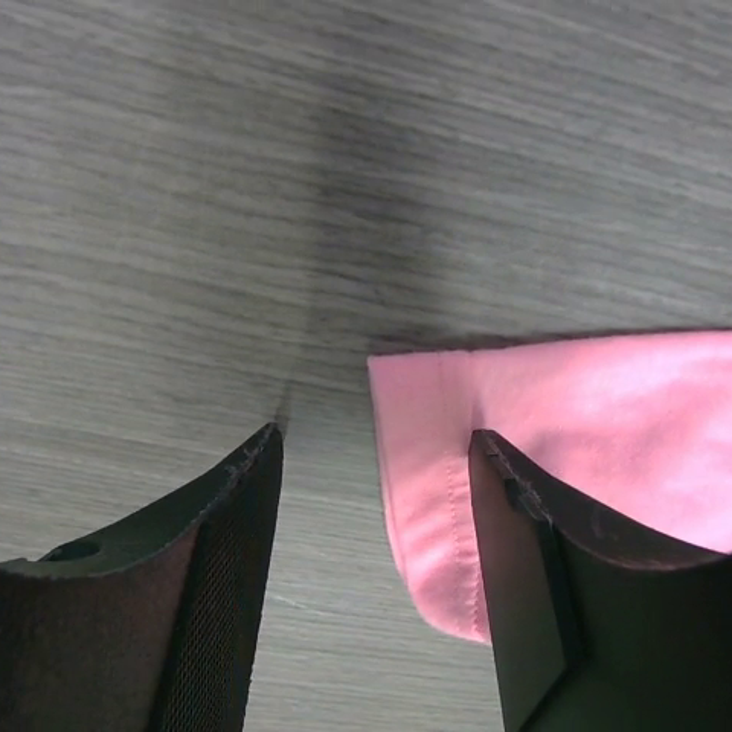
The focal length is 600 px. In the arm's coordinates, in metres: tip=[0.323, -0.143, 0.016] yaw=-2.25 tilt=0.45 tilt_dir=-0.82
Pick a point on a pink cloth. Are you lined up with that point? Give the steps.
Pink cloth: at (719, 438)
Going straight down, the gripper lands at: (379, 439)
Error right in the image: about 0.091 m
Error up in the image: about -0.003 m
Image right, in the arm's axes = (cos(yaw), sin(yaw)) = (cos(-2.25), sin(-2.25)) = (-0.628, -0.778)
Image up, in the arm's axes = (-sin(yaw), cos(yaw)) = (0.778, -0.628)
Move = error right * image right + error up * image up = 0.091 * (-0.628, -0.778) + (-0.003) * (0.778, -0.628) = (-0.059, -0.069) m
New position = tip + move = (0.323, -0.143) + (-0.059, -0.069) = (0.264, -0.212) m
Distance to move = sqrt((-0.059)^2 + (-0.069)^2) = 0.091 m
Lined up (within 0.02 m)? 0.091 >= 0.02, so no
